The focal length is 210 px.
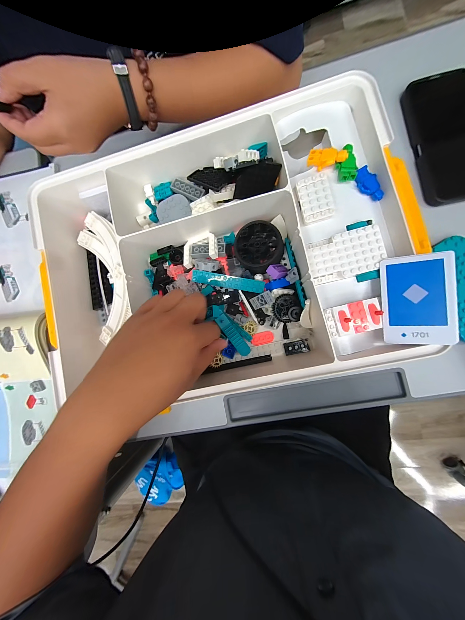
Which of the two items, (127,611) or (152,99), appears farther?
(152,99)

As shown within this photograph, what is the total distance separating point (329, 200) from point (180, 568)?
1.285 feet

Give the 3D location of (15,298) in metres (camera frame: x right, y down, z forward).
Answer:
(-0.360, -0.020, 0.343)

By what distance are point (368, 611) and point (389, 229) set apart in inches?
12.56

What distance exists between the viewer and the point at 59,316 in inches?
9.84

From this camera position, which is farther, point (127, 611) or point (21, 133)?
point (21, 133)

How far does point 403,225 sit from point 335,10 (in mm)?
1411

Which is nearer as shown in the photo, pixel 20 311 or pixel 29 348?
pixel 29 348

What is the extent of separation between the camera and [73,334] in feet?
0.859

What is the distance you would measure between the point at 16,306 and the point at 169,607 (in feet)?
1.442

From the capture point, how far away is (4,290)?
344mm

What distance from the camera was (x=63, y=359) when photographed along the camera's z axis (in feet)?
0.805

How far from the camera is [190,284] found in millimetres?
277

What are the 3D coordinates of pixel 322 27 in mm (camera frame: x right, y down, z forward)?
(397, -1245, 908)

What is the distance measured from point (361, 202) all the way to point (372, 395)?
0.251 metres

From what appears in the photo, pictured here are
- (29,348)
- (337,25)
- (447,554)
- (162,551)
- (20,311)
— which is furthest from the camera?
(337,25)

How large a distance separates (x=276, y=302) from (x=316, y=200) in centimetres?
12.0

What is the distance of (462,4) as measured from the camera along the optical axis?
82.5 cm

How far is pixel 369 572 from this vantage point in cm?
16.5

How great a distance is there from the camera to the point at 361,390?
29.1 centimetres

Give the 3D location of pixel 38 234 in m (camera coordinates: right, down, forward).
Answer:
(-0.240, -0.094, 0.254)

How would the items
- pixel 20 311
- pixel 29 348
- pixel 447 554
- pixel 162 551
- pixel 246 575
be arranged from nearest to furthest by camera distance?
pixel 246 575 < pixel 447 554 < pixel 162 551 < pixel 29 348 < pixel 20 311

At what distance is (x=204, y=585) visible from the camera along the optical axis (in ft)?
0.567
